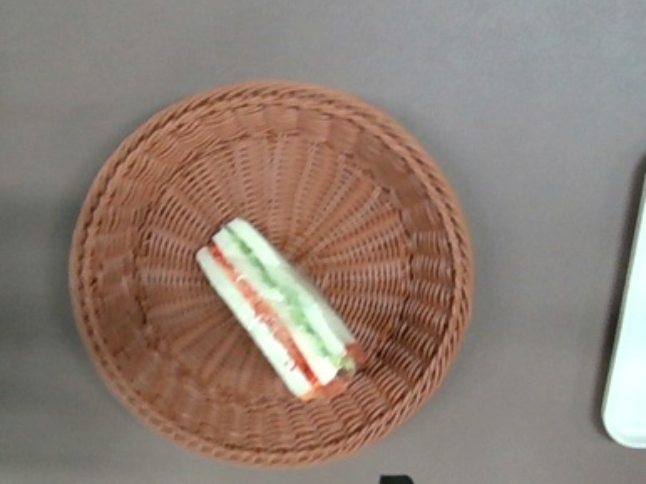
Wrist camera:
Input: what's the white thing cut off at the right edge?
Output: Looks like a white tray, only partly visible
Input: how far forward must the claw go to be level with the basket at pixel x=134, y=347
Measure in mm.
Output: roughly 346mm
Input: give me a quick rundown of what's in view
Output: A round brown woven basket sits on a plain grey surface with a wrapped-looking sandwich lying in it. The edge of a white tray-like object shows at the right, and a small bit of something black pokes in at the bottom edge.
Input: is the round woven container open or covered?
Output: It's open, with no lid on it.
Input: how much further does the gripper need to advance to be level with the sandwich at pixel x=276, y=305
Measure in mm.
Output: roughly 277mm
